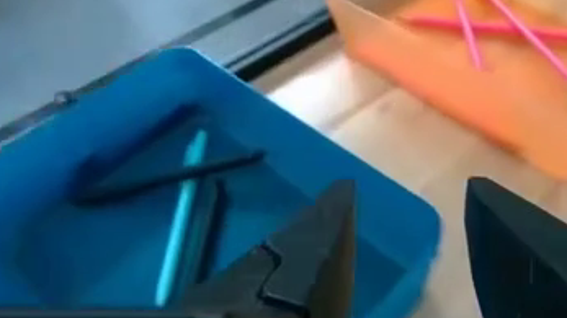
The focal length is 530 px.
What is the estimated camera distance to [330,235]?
79mm

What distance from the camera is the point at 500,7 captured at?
0.46 m

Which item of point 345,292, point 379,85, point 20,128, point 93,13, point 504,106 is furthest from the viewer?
point 93,13

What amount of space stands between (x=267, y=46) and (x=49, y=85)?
180.9cm

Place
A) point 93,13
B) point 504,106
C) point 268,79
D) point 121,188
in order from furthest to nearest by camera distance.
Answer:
point 93,13 → point 268,79 → point 121,188 → point 504,106

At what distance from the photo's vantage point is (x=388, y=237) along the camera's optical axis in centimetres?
32.8

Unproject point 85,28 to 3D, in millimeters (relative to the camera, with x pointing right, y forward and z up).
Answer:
(-798, 2282, 541)

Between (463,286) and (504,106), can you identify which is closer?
(463,286)

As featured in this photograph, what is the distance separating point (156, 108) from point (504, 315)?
1.224 ft

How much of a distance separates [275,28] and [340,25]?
1629 mm

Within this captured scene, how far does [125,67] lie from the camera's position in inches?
81.14

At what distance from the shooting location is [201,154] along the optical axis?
41.7cm

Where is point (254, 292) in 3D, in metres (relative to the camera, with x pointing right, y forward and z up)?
(-0.003, 0.064, -0.015)

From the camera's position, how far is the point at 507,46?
43.6 cm

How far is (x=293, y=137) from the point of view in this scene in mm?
357

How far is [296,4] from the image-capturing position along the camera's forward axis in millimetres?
2119

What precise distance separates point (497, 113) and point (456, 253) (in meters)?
0.10

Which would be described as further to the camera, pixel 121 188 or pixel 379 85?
pixel 379 85

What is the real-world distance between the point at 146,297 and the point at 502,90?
0.847 feet

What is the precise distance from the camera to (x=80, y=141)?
398 mm

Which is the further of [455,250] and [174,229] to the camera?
[174,229]

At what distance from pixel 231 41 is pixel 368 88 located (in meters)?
1.66

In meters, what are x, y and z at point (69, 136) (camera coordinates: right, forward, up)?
(-0.144, 0.391, 0.017)
